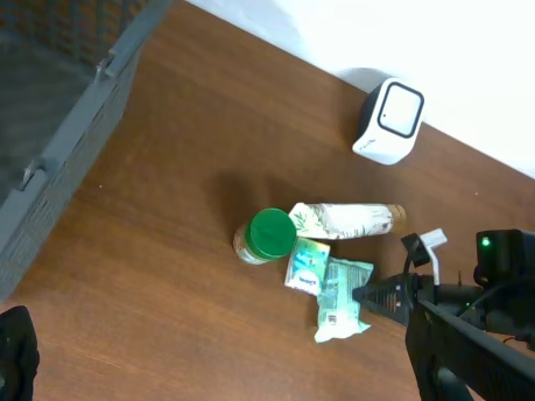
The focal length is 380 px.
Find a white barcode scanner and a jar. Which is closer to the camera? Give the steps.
White barcode scanner: at (392, 110), depth: about 64.1 cm
Jar: at (265, 237), depth: about 50.1 cm
Compare the depths: 50.1 < 64.1
Answer: jar
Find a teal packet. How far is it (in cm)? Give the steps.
Position in the image: (347, 273)
Opposite edges: (341, 338), (348, 261)
Apparent span = sqrt((348 - 341)^2 + (338 - 261)^2) = 77 px
True span: about 11.0 cm
Depth = focal length * true span / apparent span = 380 * 11.0 / 77 = 54.3 cm
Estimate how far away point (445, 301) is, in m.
0.480
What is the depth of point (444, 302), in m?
0.480
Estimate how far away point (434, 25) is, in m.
0.582
